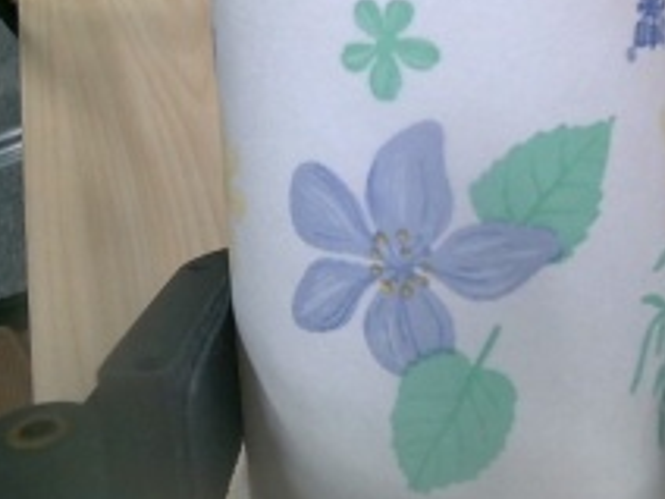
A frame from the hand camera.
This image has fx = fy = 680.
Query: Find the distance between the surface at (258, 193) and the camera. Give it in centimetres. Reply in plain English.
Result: The distance from the camera to the surface at (258, 193) is 6.2 cm.
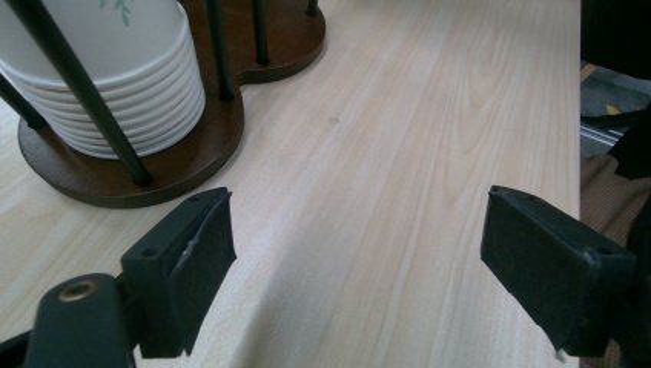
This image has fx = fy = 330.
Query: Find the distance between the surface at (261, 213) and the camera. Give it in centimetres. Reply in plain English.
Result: The distance from the camera to the surface at (261, 213) is 16.5 cm.
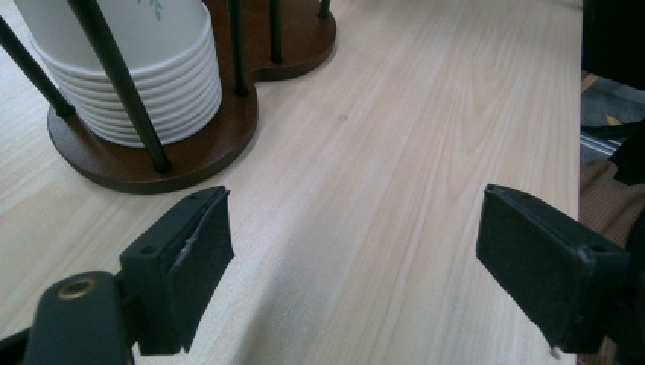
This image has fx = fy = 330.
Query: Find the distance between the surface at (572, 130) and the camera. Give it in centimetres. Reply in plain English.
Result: The distance from the camera to the surface at (572, 130) is 23.0 cm.
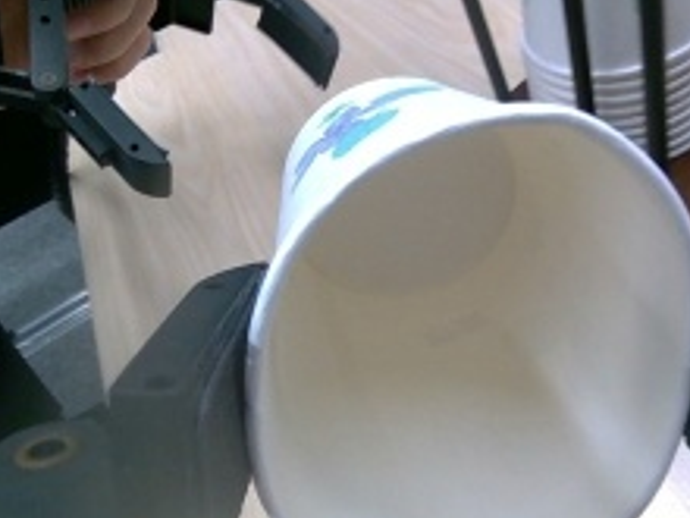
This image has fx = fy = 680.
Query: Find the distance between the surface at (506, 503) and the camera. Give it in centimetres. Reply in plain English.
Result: The distance from the camera to the surface at (506, 503) is 9.6 cm.
